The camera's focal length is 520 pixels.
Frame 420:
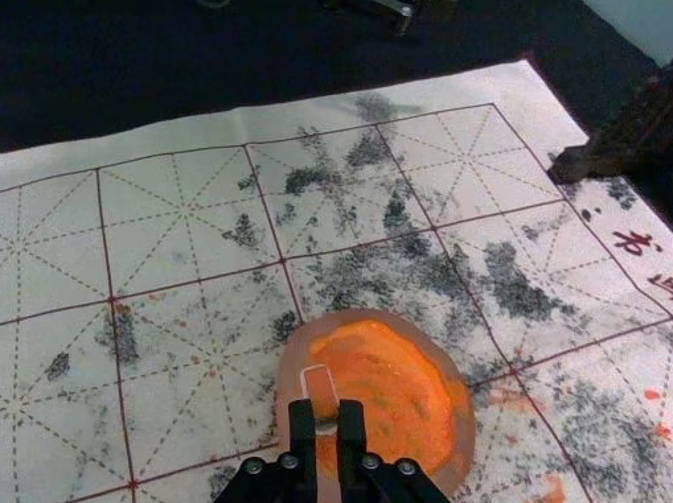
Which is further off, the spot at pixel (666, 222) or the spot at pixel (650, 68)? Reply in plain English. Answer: Farther: the spot at pixel (650, 68)
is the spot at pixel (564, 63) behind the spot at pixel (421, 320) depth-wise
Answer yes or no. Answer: Yes
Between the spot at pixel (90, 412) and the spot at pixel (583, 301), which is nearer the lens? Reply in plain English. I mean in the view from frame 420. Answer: The spot at pixel (90, 412) is nearer.
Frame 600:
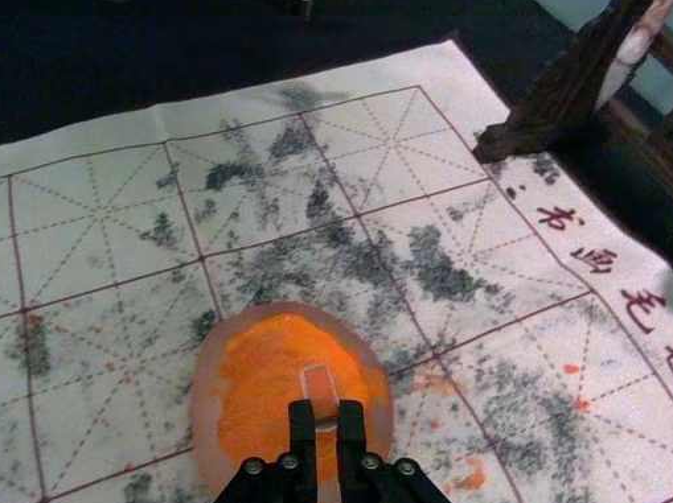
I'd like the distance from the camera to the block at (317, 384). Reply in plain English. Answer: Roughly 165 millimetres.
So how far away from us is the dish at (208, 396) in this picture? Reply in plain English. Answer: 237 millimetres from the camera.
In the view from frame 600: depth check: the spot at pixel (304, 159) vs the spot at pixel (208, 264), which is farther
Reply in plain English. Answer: That's the spot at pixel (304, 159).
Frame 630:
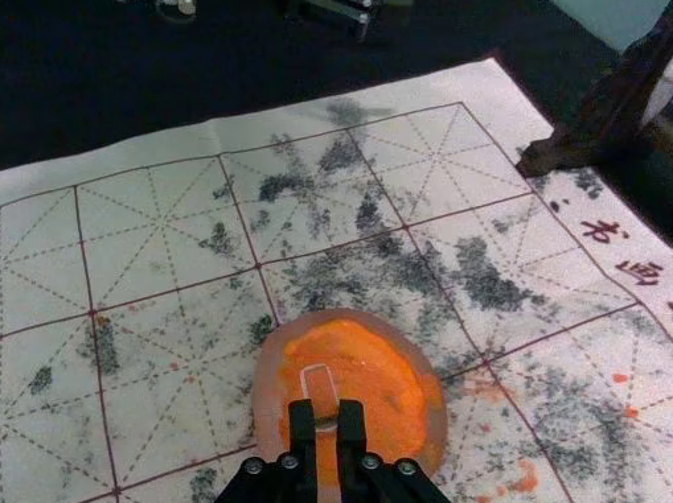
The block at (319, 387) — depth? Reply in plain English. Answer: It's roughly 165 millimetres from the lens.
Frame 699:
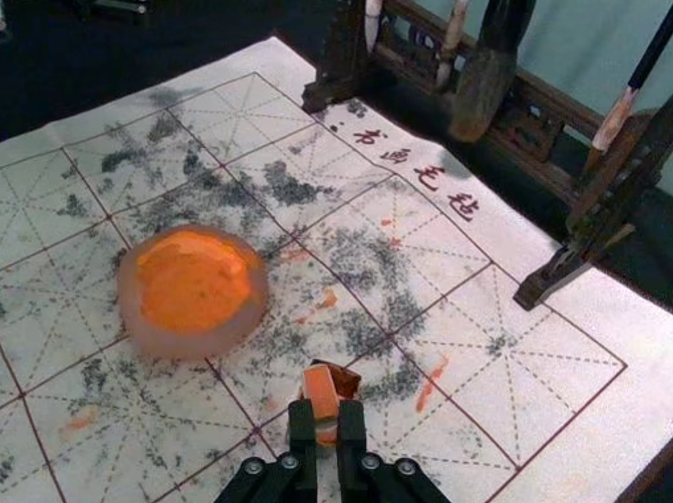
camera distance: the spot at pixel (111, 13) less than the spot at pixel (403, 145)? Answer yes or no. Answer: Yes
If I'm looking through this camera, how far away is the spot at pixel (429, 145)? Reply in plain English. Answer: Somewhere near 431 millimetres.
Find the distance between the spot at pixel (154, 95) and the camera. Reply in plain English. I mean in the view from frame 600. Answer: Its depth is about 367 millimetres.
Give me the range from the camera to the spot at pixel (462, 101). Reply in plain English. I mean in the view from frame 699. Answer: Somewhere near 339 millimetres.
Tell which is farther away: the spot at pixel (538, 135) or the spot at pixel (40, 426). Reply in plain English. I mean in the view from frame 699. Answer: It would be the spot at pixel (538, 135).
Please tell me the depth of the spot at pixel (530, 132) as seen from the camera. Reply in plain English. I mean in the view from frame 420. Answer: Around 390 millimetres.
